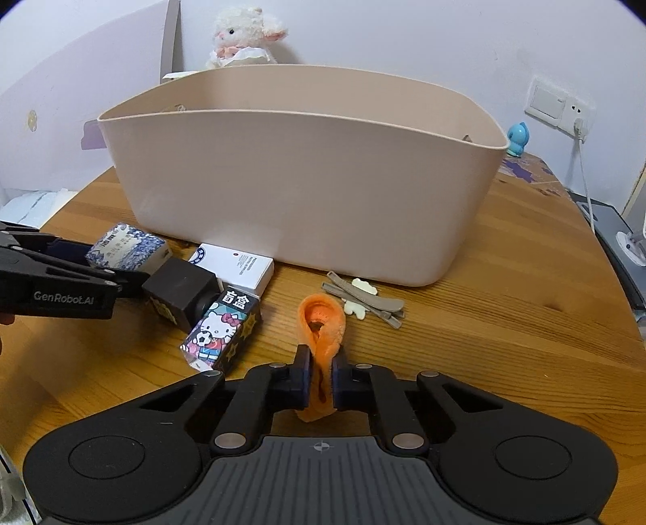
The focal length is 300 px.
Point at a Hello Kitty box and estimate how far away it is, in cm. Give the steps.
Pixel: (220, 333)
Endpoints: (201, 317), (241, 343)
Span in the image = √((241 − 201)² + (343 − 317)²) = 48 px
Real span ≈ 2.7 cm
Distance = focal length × real span / span in the image = 300 × 2.7 / 48 = 16.9 cm
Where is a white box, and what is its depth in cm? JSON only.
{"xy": [238, 266], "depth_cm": 20.1}
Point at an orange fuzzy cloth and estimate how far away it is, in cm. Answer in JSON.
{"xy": [323, 318], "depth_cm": 14.7}
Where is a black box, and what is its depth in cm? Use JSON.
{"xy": [182, 288], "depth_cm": 16.4}
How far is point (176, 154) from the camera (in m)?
0.155
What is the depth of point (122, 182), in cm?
19.5
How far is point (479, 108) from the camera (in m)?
0.195
